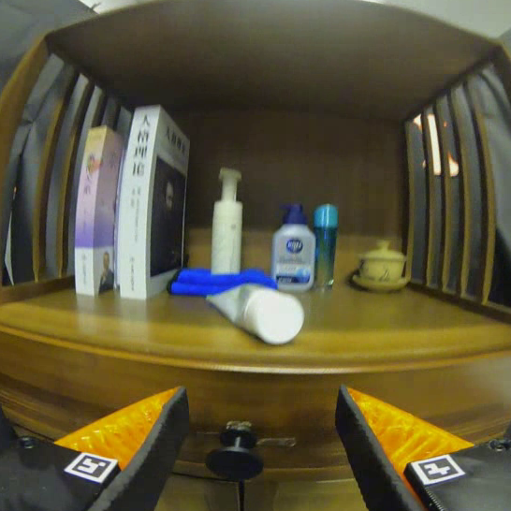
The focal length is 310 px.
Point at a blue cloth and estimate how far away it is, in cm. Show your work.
Pixel: (217, 281)
Edges: (171, 281), (277, 284)
Apparent size = √((277 − 171)² + (284 − 281)²) = 106 px
Physical size ≈ 13.3 cm
Depth = focal length × physical size ÷ apparent size = 310 × 13.3 ÷ 106 = 38.9 cm
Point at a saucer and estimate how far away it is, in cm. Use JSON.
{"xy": [382, 285], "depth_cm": 42.9}
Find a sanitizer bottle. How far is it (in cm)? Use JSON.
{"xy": [293, 250], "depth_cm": 41.9}
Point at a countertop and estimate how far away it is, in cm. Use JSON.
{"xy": [376, 322], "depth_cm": 27.9}
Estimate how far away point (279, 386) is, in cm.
18.1
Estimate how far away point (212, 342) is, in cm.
21.3
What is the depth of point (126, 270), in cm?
32.8
